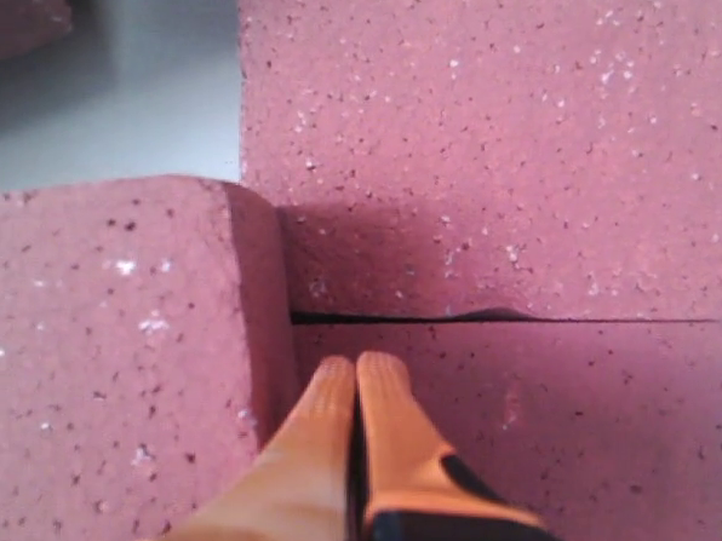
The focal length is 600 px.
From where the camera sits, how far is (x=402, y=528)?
0.065 meters

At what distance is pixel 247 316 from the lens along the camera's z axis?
0.361 ft

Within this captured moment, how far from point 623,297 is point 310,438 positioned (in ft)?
0.331

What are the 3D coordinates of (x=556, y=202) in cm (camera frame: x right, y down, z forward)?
(5.1, -1.8, 15.4)

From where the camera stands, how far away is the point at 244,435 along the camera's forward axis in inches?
4.16

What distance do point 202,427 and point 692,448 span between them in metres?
0.118

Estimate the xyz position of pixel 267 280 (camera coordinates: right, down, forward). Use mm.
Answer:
(-21, 2, 131)

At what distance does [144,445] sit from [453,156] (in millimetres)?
100

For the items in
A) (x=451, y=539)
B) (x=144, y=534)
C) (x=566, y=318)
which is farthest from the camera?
(x=566, y=318)

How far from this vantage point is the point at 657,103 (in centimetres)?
15.5

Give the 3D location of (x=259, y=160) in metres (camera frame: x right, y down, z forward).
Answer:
(-0.027, -0.029, 0.158)

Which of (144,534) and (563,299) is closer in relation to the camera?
(144,534)

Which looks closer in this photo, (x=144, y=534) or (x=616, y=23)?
(x=144, y=534)

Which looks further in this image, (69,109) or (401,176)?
(69,109)

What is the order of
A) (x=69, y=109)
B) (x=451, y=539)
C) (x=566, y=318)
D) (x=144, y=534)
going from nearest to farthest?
(x=451, y=539) → (x=144, y=534) → (x=566, y=318) → (x=69, y=109)

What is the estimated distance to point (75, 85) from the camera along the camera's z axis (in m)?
0.213

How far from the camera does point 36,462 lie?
107mm

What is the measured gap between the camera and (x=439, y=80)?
0.157m

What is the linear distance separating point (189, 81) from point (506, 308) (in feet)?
0.450

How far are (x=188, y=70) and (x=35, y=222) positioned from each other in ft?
0.394

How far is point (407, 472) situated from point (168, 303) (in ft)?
0.176

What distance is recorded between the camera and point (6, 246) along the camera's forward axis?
109 millimetres

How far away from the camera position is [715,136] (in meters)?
0.154
